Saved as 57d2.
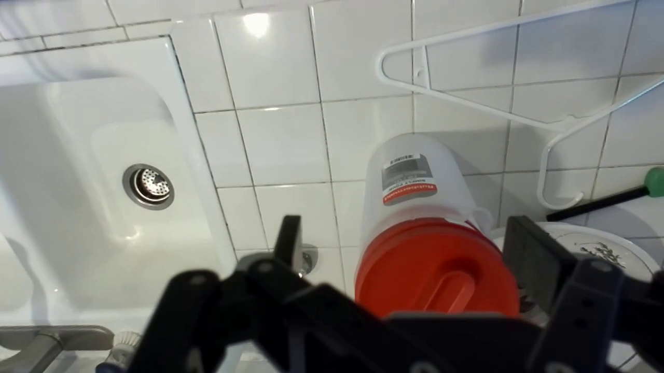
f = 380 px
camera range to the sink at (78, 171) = 31.1 inches
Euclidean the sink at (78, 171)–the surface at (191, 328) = 33.9 inches
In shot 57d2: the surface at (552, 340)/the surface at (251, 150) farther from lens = the surface at (251, 150)
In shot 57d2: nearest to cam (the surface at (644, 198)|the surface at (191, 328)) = the surface at (191, 328)
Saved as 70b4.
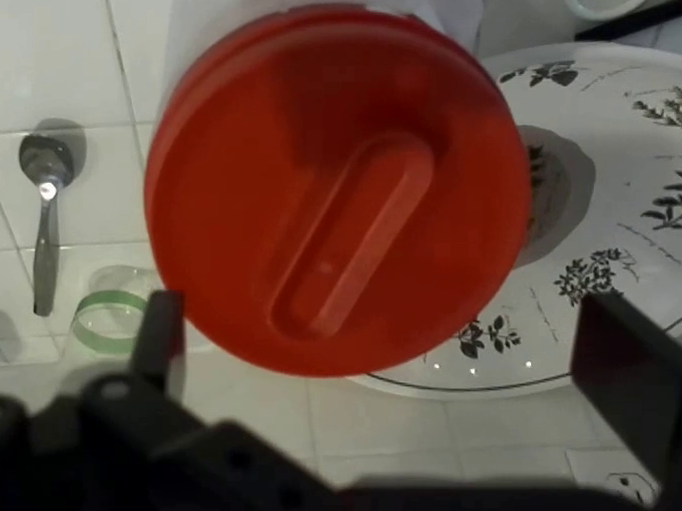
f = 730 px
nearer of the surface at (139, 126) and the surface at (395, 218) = the surface at (395, 218)
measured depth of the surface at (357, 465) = 23.7 inches
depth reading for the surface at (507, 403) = 25.2 inches
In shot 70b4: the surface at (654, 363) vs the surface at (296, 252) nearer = the surface at (654, 363)
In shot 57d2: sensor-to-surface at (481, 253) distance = 10.4 inches
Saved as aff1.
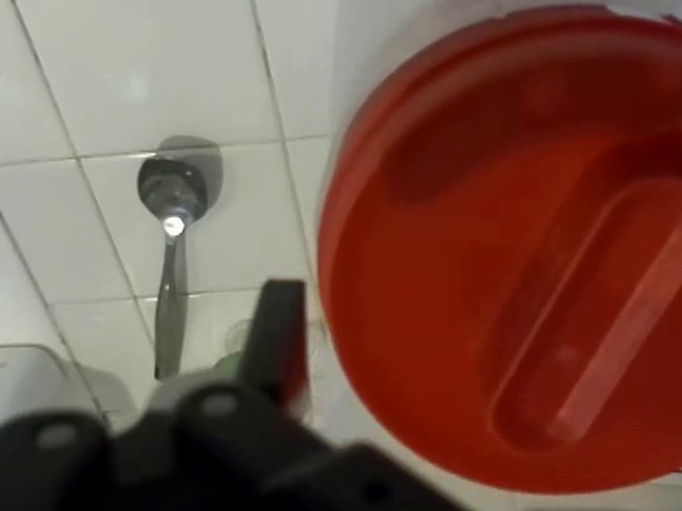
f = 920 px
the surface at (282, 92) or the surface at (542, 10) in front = the surface at (542, 10)
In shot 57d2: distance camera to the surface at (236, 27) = 17.0 inches
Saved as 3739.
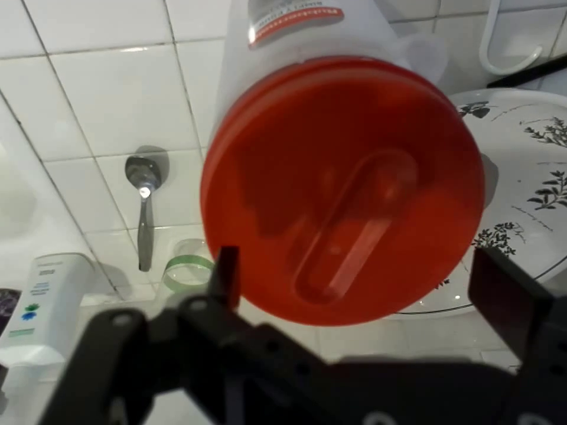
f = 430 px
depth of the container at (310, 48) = 6.9 inches
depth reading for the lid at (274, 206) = 6.7 inches
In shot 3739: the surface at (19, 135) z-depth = 17.0 inches
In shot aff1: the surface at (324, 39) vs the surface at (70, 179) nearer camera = the surface at (324, 39)
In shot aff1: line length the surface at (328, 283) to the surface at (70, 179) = 13.4 inches
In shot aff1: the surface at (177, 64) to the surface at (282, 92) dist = 2.1 inches
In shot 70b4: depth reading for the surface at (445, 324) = 9.7 inches
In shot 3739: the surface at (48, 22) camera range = 14.0 inches
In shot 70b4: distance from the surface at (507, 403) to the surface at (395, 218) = 18.3 inches
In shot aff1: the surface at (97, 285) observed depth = 22.4 inches
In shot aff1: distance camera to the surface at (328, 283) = 8.1 inches
